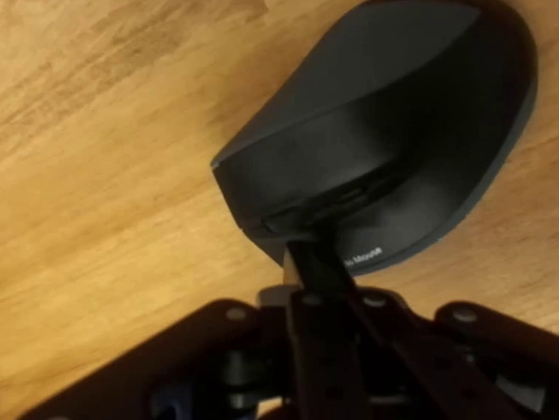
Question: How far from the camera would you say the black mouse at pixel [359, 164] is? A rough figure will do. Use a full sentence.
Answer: The black mouse at pixel [359, 164] is at a depth of 15 cm.

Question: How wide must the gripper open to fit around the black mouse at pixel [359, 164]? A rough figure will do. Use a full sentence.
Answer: To grasp the black mouse at pixel [359, 164], the gripper must open about 6 cm.

